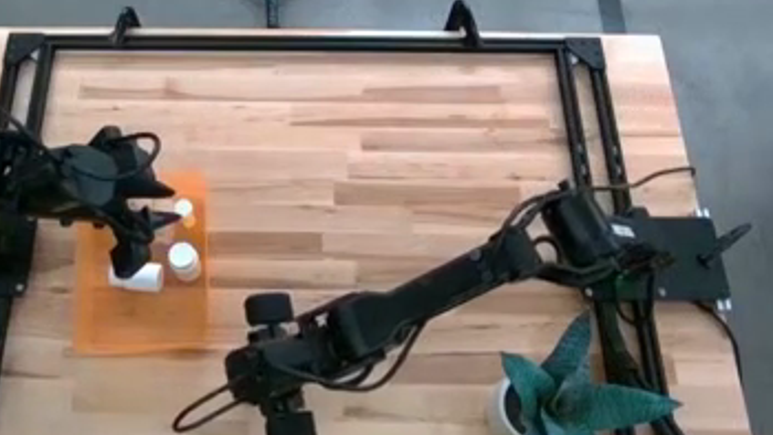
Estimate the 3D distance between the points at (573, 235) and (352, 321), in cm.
23.8
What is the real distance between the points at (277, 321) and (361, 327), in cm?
18.2
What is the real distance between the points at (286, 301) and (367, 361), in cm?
19.8
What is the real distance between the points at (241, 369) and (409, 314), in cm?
19.1
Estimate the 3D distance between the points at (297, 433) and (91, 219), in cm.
34.8
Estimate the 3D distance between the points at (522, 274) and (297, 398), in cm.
34.4
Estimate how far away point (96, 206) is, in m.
0.77
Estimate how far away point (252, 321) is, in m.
0.88
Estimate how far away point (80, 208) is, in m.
0.76
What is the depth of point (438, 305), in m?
0.70
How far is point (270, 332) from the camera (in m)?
0.89
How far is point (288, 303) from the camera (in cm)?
90.1
